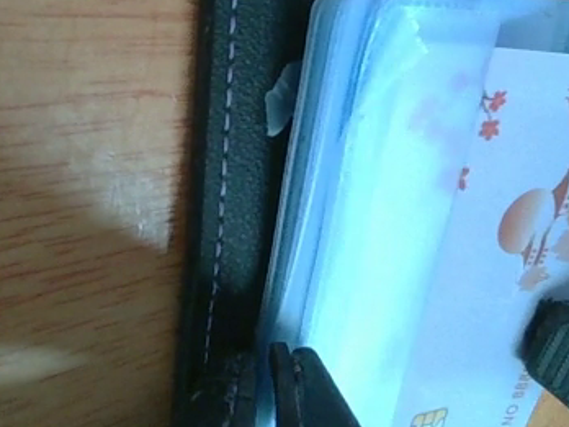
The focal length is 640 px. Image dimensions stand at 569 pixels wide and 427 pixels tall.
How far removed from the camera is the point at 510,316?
0.408 ft

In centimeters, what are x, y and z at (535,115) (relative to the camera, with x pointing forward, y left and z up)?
(10.4, -4.1, 1.6)

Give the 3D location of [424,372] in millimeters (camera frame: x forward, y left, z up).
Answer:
(120, -25, -28)

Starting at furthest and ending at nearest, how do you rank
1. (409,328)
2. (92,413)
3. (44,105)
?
(409,328) > (92,413) > (44,105)

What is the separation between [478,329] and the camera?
122 millimetres

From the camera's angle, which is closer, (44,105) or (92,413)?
(44,105)

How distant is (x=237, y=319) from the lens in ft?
0.304

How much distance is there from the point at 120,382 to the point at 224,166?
1.30 inches

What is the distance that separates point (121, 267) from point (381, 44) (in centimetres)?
4.3

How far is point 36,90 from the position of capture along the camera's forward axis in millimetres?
65

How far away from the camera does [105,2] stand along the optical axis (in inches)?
2.60

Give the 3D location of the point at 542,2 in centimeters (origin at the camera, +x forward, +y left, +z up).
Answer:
(10.6, -4.3, 3.6)

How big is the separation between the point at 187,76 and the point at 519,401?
104mm

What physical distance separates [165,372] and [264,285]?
0.019 meters

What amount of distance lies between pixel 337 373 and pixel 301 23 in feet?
0.181

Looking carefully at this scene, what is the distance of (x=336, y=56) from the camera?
0.077 m

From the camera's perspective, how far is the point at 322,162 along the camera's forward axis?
0.083 metres

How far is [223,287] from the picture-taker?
0.089 metres

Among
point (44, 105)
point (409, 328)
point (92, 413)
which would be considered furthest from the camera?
point (409, 328)

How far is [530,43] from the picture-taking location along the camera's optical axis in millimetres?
107

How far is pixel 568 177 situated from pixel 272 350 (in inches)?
2.42

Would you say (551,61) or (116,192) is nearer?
(116,192)
